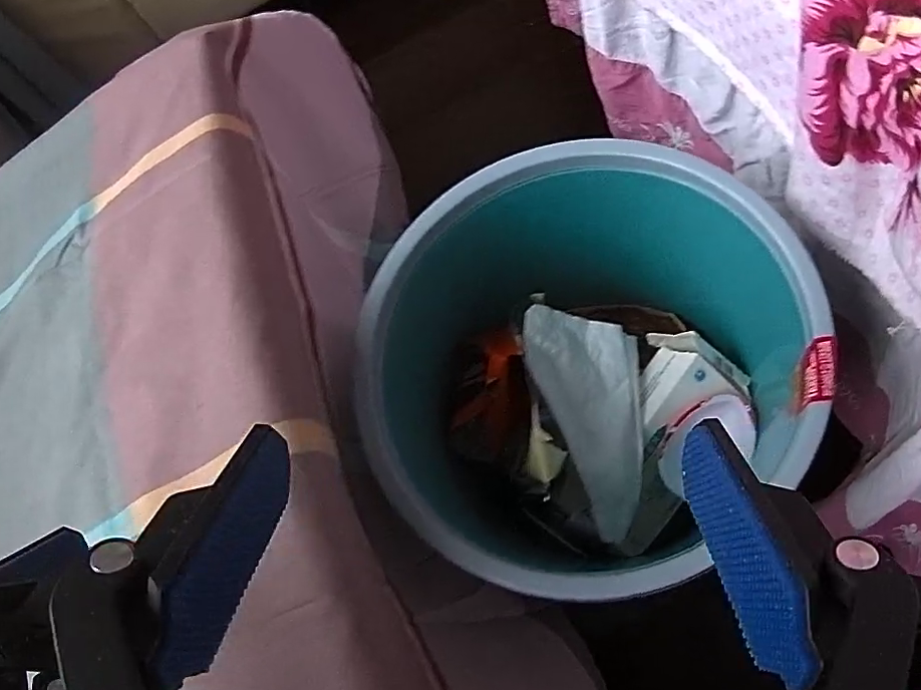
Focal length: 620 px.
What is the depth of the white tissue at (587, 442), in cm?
38.3
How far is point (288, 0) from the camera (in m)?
1.156
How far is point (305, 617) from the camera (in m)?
0.206
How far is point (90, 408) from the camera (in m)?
0.275
